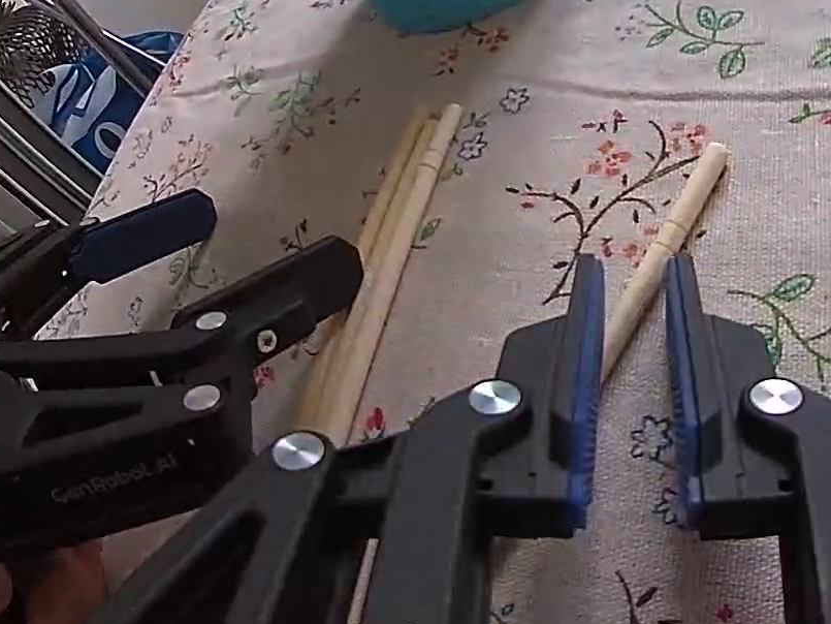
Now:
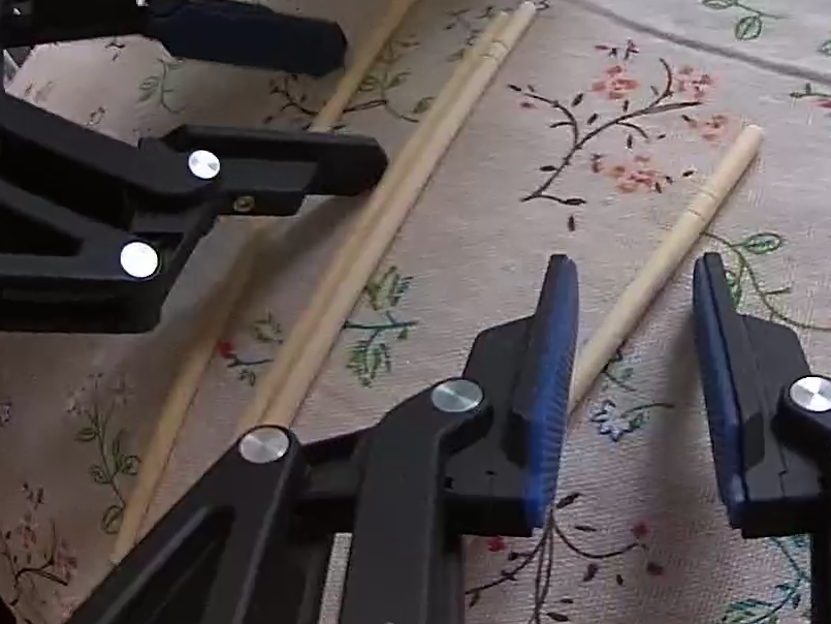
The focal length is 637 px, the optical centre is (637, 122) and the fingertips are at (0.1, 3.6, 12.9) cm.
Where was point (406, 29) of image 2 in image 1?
[398, 158]
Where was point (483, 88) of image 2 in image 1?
[482, 197]
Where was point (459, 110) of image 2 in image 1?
[464, 225]
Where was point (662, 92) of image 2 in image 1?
[658, 155]
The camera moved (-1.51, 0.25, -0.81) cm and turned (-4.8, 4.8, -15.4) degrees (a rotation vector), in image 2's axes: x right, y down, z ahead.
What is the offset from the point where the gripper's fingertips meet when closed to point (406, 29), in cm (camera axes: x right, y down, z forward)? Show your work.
Match in image 1: (398, 158)
Lens distortion: small
Corrected for the turn = (398, 158) rotated by (4.8, -4.8, 15.4) degrees = (341, 31)
Shift in x = 341 - 406 = -65 px
Pixels from centre = 341 - 637 = -296 px
Depth = (focal length * move right - pixels from centre * move ahead) / shift = (637 * (-1.51) - (-296) * (-0.81)) / (-65) = (-961.87 - 239.76) / (-65) = -1201.63 / (-65) = 18.5 cm
Right of the camera ≈ -7.1 cm
Down from the camera ≈ -2.8 cm
From the fingertips = (right, down, depth) - fingertips = (-7.1, -2.8, 18.5) - (0.1, 3.6, 12.9) = (-7.2, -6.4, 5.6) cm
Between the fingers? no
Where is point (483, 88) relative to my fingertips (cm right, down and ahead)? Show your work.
Match in image 1: (482, 197)
Lens distortion: small
Corrected for the turn = (482, 197) rotated by (4.8, -4.8, 15.4) degrees = (418, 93)
Shift in x = 418 - 483 = -65 px
Pixels from centre = 418 - 637 = -219 px
Depth = (focal length * move right - pixels from centre * move ahead) / shift = (637 * (-1.51) - (-219) * (-0.81)) / (-65) = (-961.87 - 177.39) / (-65) = -1139.26 / (-65) = 17.5 cm
Right of the camera = (x - centre x) * depth / focal length = (483 - 637) * 17.5 / 637 = -4.2 cm
Down from the camera = (y - centre y) * depth / focal length = (88 - 122) * 17.5 / 637 = -0.9 cm
From the fingertips = (right, down, depth) - fingertips = (-4.2, -0.9, 17.5) - (0.1, 3.6, 12.9) = (-4.3, -4.5, 4.6) cm
Between the fingers? no
